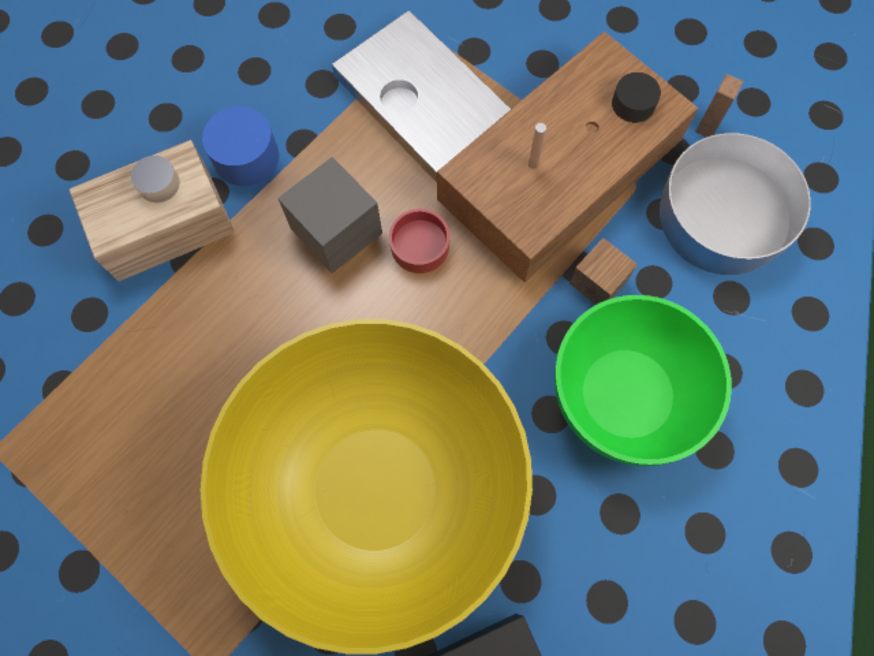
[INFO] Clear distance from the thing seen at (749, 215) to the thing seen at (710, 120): 1.6 cm
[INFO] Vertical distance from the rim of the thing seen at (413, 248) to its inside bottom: 1.3 cm
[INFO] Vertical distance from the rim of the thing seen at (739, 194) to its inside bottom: 2.9 cm
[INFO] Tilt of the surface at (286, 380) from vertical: 28°
